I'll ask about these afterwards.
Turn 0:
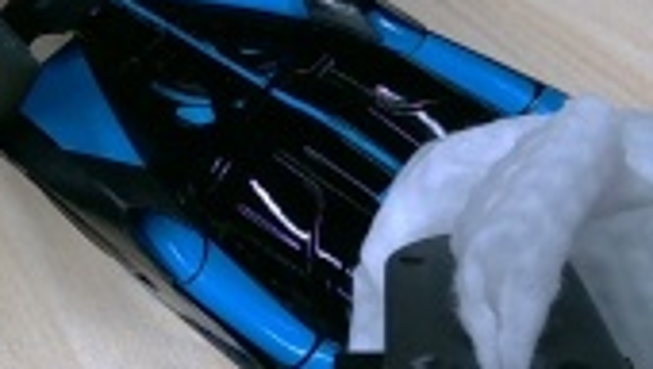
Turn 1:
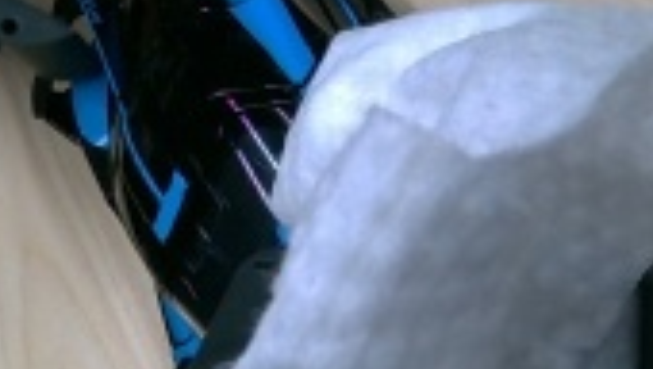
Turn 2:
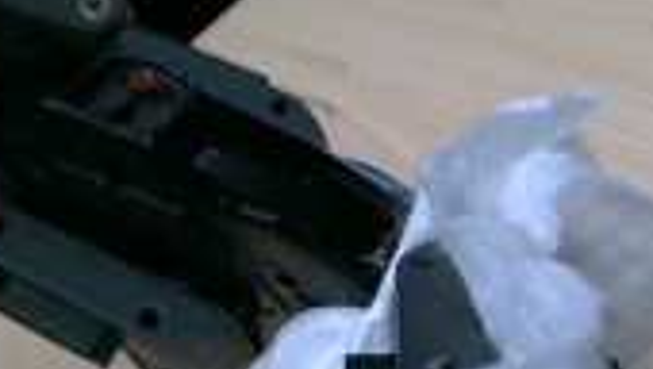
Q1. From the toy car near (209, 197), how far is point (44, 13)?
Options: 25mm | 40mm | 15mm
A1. 40mm

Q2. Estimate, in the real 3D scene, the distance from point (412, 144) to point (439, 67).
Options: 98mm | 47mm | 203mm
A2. 47mm

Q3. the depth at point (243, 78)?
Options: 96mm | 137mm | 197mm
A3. 137mm

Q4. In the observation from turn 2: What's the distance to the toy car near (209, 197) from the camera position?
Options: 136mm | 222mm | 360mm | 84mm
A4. 136mm

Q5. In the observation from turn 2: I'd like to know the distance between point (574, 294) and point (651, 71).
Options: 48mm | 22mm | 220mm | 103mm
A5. 220mm

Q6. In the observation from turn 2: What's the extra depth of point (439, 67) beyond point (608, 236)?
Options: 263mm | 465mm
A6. 263mm

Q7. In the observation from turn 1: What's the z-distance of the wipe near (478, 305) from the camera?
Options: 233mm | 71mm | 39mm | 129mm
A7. 71mm

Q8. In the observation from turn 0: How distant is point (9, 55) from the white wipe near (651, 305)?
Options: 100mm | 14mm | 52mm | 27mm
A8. 100mm

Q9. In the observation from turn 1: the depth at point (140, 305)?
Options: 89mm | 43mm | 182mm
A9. 182mm

